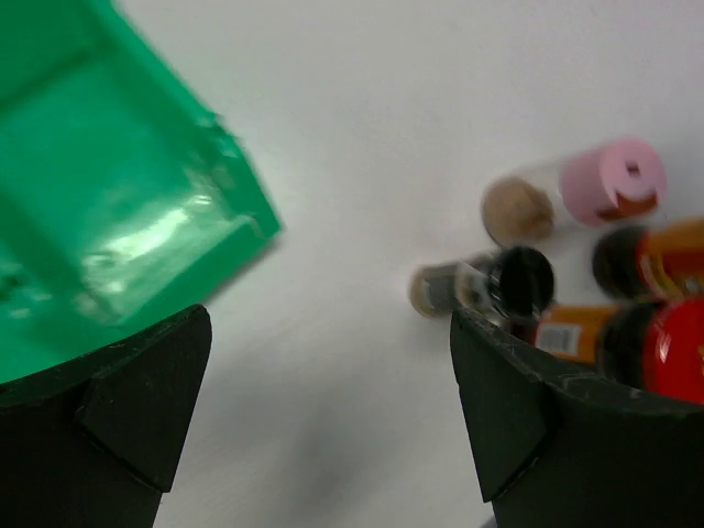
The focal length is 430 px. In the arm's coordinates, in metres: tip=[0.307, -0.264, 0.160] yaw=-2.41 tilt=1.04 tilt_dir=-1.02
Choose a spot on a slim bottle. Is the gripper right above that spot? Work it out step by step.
Slim bottle: pixel (507, 283)
Going straight down, the gripper lands at: (273, 320)
Gap right in the picture ≈ 0.104 m
Gap up in the picture ≈ 0.018 m
Picture right, in the arm's axes = (cos(yaw), sin(yaw)) = (cos(-2.41), sin(-2.41)) = (-0.744, -0.668)
Picture up, in the arm's axes = (-sin(yaw), cos(yaw)) = (0.668, -0.744)
Move = gap right × picture right + gap up × picture up = 0.104 × (-0.744, -0.668) + 0.018 × (0.668, -0.744) = (-0.065, -0.083) m
Goal = tip + move = (0.307, -0.264) + (-0.065, -0.083) = (0.242, -0.347) m
Length of the move = √((-0.065)² + (-0.083)²) = 0.105 m
Lined up (within 0.02 m)? 0.105 ≥ 0.02, so no
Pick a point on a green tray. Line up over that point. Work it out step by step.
Green tray: pixel (135, 206)
Going straight down, the gripper lands at: (273, 320)
Gap right in the picture ≈ -0.090 m
Gap up in the picture ≈ 0.071 m
Picture right, in the arm's axes = (cos(yaw), sin(yaw)) = (cos(-2.41), sin(-2.41)) = (-0.744, -0.668)
Picture up, in the arm's axes = (-sin(yaw), cos(yaw)) = (0.668, -0.744)
Move = gap right × picture right + gap up × picture up = -0.090 × (-0.744, -0.668) + 0.071 × (0.668, -0.744) = (0.114, 0.007) m
Goal = tip + move = (0.307, -0.264) + (0.114, 0.007) = (0.421, -0.257) m
Length of the move = √(0.114² + 0.007²) = 0.114 m
Lined up before the move (within 0.02 m)? 0.114 ≥ 0.02, so no
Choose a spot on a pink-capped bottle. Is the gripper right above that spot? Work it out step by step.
Pink-capped bottle: pixel (612, 182)
Going straight down, the gripper lands at: (273, 320)
Gap right in the picture ≈ 0.171 m
Gap up in the picture ≈ 0.077 m
Picture right, in the arm's axes = (cos(yaw), sin(yaw)) = (cos(-2.41), sin(-2.41)) = (-0.744, -0.668)
Picture up, in the arm's axes = (-sin(yaw), cos(yaw)) = (0.668, -0.744)
Move = gap right × picture right + gap up × picture up = 0.171 × (-0.744, -0.668) + 0.077 × (0.668, -0.744) = (-0.076, -0.172) m
Goal = tip + move = (0.307, -0.264) + (-0.076, -0.172) = (0.231, -0.436) m
Length of the move = √((-0.076)² + (-0.172)²) = 0.188 m
Lined up (within 0.02 m)? 0.188 ≥ 0.02, so no
